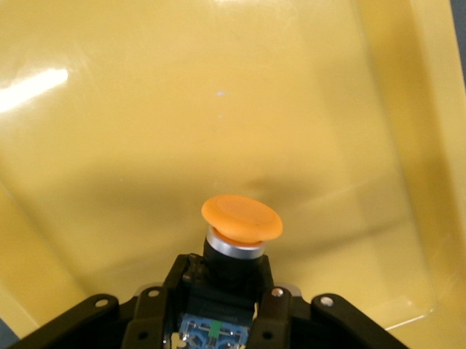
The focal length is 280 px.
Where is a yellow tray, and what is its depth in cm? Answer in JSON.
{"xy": [319, 109], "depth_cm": 15.5}
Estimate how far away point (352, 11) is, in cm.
14.0
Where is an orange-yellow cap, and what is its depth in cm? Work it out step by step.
Location: (240, 218)
Opposite edges: (204, 204), (278, 234)
Size in pixels = √((278 − 204)² + (234 − 204)²) = 80 px
True size ≈ 3.8 cm
Distance = focal length × true size ÷ size in pixels = 280 × 3.8 ÷ 80 = 13.3 cm
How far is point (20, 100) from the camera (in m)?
0.147
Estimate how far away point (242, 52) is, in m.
0.144
